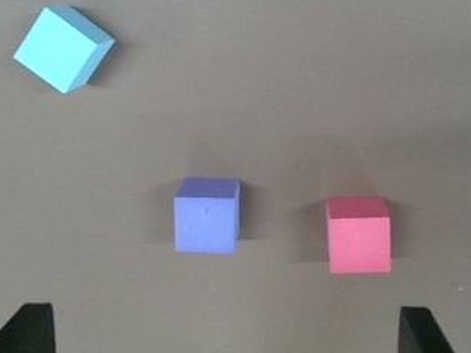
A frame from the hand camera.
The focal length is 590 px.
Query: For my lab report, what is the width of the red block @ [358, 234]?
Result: 6.3 centimeters.
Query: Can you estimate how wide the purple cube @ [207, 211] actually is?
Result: 6.5 centimeters.
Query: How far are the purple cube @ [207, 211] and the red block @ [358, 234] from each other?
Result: 15.2 centimeters.
